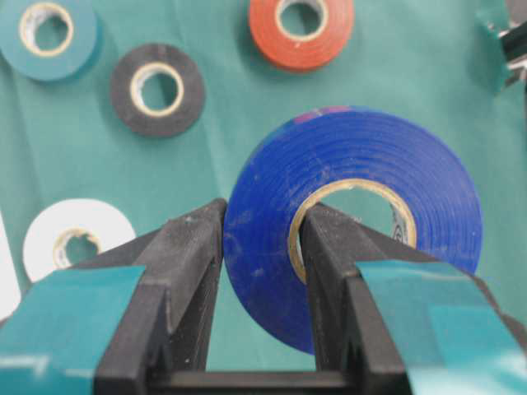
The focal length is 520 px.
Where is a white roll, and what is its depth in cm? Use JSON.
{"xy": [70, 218], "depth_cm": 37.3}
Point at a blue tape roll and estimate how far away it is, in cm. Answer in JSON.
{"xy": [328, 146], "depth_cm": 14.0}
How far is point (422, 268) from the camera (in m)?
0.096
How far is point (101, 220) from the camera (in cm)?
37.3
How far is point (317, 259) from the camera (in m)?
0.119
